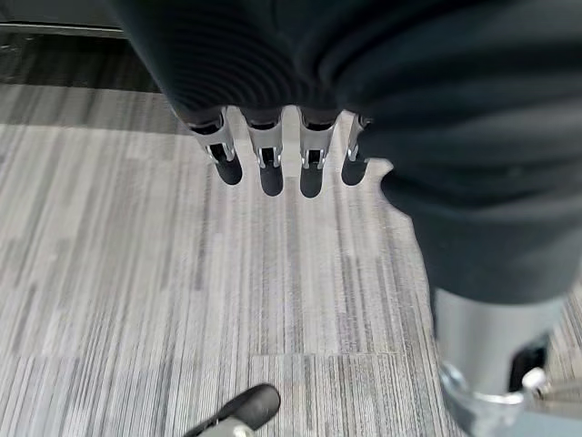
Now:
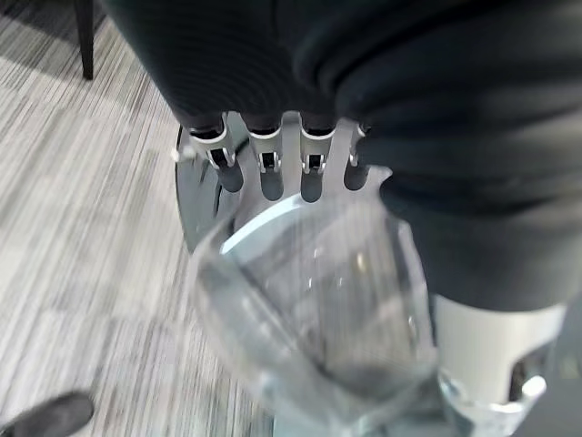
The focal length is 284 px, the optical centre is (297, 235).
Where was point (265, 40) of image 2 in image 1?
on the gripper
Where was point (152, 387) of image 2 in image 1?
out of view
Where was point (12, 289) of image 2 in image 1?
[235, 352]
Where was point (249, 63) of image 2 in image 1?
on the gripper
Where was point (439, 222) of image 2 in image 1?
on the gripper
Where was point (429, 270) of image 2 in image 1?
on the gripper
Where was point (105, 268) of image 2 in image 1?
[298, 320]
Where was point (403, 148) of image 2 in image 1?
on the gripper
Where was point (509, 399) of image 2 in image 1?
on the gripper
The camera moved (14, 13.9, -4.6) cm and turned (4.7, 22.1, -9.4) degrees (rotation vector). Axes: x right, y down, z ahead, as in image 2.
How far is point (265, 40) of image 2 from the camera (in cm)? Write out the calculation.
Same point in image 1: it moves with the camera, so can't triangulate
Estimated depth ≈ 6.2 cm
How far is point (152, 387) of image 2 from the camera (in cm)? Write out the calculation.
Same point in image 1: out of view, so can't triangulate
Estimated depth ≈ 54.0 cm
